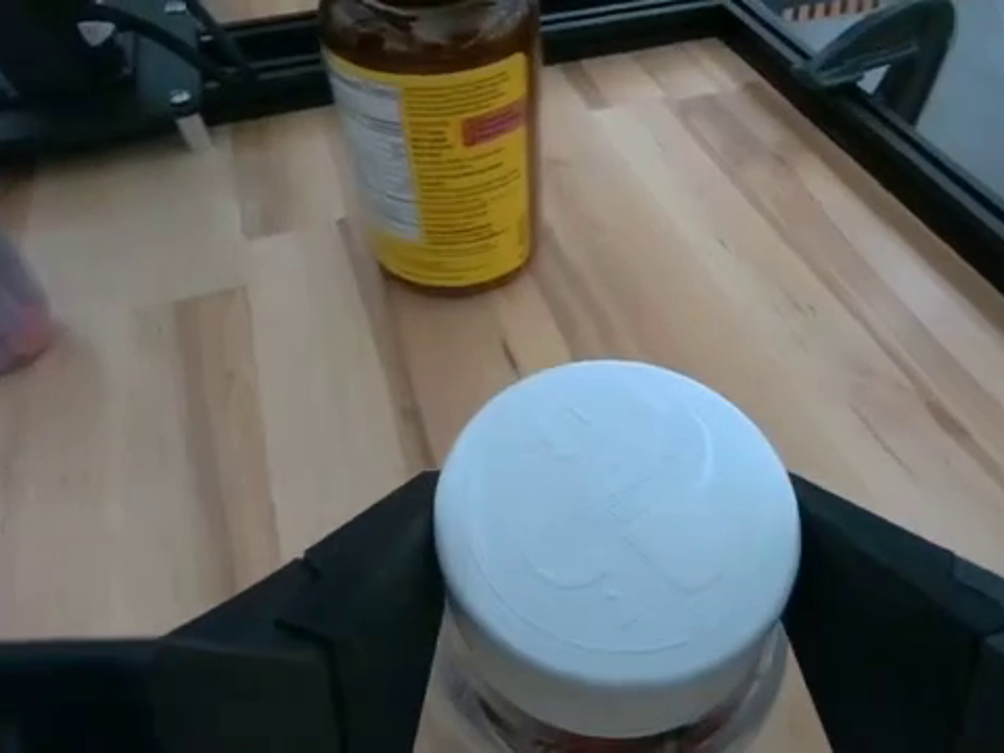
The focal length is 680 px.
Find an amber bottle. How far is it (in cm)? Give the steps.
Location: (431, 130)
Edges: (348, 145), (536, 145)
Apparent size = 536 - 348 = 188 px
Real size ≈ 6.6 cm
Depth = focal length · real size / apparent size = 680 · 6.6 / 188 = 23.9 cm
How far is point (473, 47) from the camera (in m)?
0.205
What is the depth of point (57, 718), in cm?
3.5
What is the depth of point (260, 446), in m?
0.236
